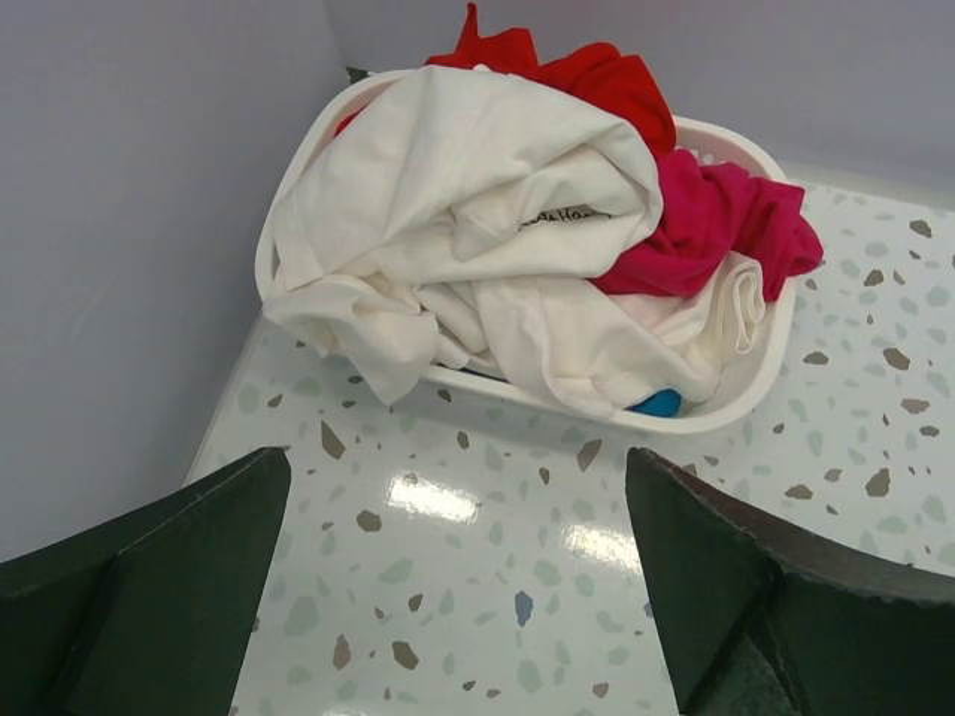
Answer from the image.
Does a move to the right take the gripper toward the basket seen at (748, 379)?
yes
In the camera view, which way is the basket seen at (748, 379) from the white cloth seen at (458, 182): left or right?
right
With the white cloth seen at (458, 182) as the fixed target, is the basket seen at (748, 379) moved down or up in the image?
up
